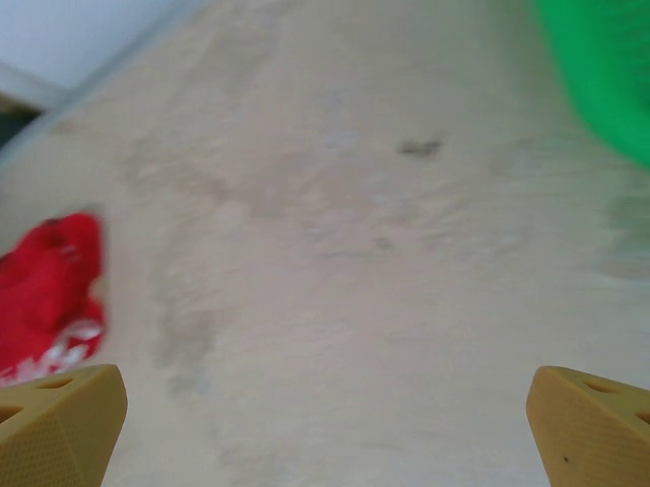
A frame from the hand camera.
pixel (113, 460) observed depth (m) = 0.41
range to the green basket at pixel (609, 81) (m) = 0.15
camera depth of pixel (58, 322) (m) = 0.42
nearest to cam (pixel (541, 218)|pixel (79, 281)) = pixel (541, 218)
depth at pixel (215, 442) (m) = 0.35
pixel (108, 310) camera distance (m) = 0.45
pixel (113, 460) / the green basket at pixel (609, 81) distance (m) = 0.51
